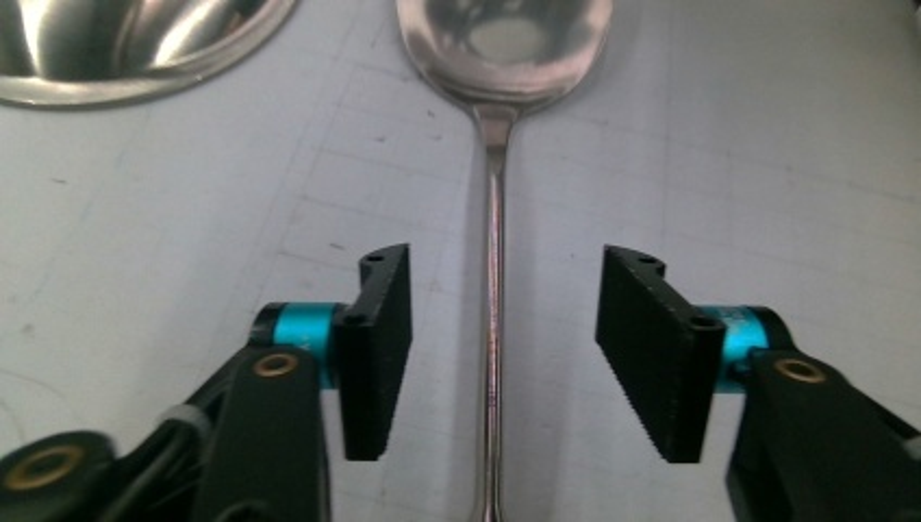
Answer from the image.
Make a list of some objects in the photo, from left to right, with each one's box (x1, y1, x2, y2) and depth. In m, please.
1. metal bowl: [0, 0, 298, 107]; 0.160 m
2. metal spoon: [398, 0, 613, 522]; 0.183 m

